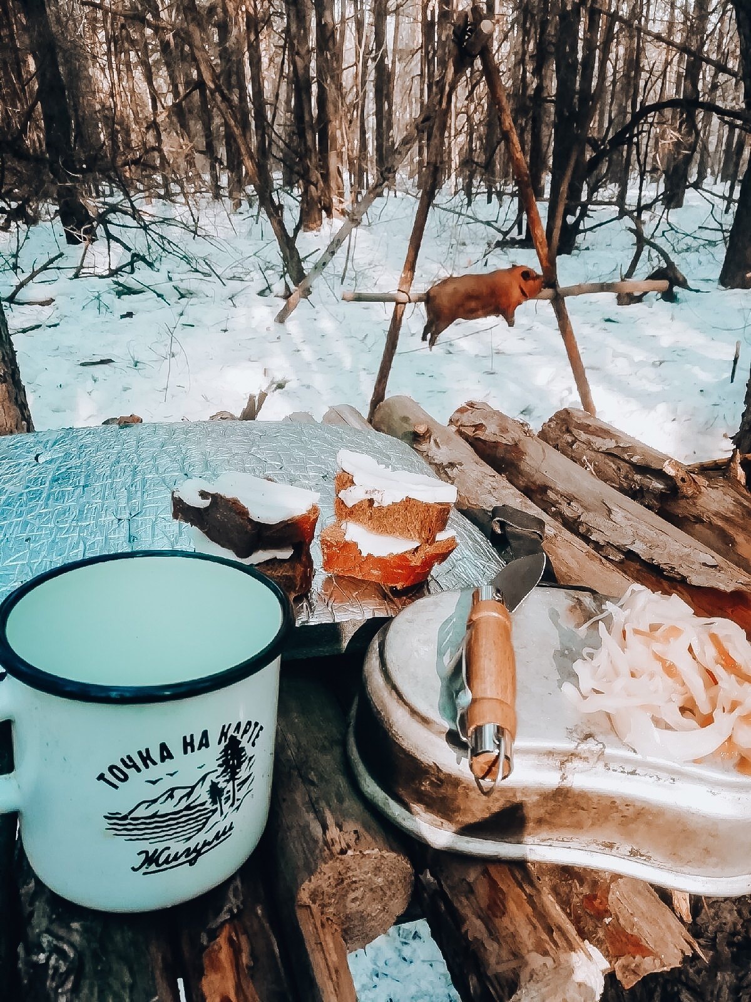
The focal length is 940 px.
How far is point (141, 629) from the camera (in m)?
0.418
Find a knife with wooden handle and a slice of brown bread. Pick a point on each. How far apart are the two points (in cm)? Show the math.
Knife with wooden handle: pixel (494, 671), depth ≈ 41.5 cm
Slice of brown bread: pixel (243, 526), depth ≈ 52.0 cm
Difference in the image plane ≈ 14.0 cm
Depth difference = 52.0 - 41.5 = 10.5 cm
Distance = sqrt(difference in the image plane^2 + depth difference^2) = sqrt(14.0^2 + 10.5^2) = 17.5 cm
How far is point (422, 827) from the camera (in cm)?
42.6
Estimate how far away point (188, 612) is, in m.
0.420
